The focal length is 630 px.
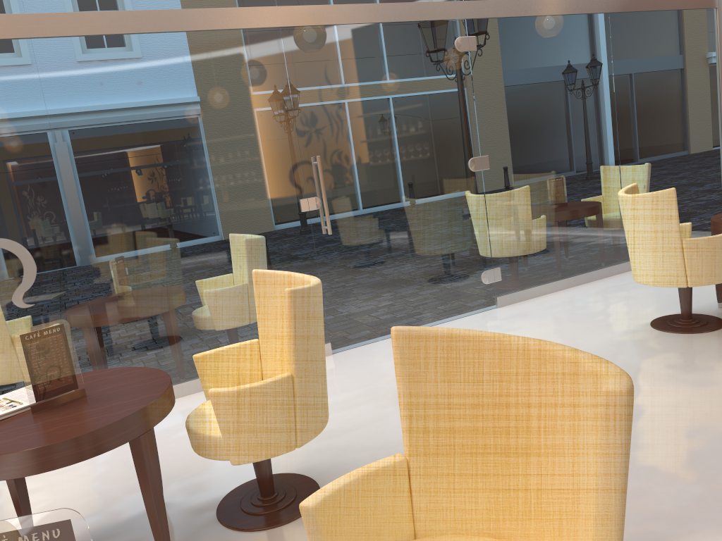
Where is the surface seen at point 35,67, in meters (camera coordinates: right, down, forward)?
(-2.03, -1.26, 3.90)

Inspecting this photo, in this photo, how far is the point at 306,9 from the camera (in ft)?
15.1

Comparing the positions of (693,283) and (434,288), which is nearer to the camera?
(693,283)

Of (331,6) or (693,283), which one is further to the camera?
(331,6)

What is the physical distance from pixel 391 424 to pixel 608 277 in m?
3.60

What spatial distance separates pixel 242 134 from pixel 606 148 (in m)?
3.56

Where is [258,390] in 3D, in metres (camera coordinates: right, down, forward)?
(-0.40, 0.47, 2.43)

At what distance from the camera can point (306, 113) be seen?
185 inches

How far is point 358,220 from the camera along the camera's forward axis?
16.3 feet

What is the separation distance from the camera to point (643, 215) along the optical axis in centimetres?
415

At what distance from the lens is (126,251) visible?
4.23m

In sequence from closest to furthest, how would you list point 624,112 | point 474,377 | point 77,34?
point 474,377
point 77,34
point 624,112

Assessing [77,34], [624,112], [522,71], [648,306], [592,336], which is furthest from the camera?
[624,112]

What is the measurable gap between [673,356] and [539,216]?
2.13 meters

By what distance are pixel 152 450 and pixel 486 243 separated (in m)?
3.79

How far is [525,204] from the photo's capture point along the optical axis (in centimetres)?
566

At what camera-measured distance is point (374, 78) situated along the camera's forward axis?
490 cm

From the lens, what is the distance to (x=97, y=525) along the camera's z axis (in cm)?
287

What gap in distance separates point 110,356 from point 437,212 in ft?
9.11

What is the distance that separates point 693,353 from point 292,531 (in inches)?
108

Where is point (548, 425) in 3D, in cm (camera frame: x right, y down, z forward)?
(44, 36, 146)

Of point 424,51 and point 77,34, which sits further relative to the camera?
point 424,51

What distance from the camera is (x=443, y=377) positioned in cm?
163
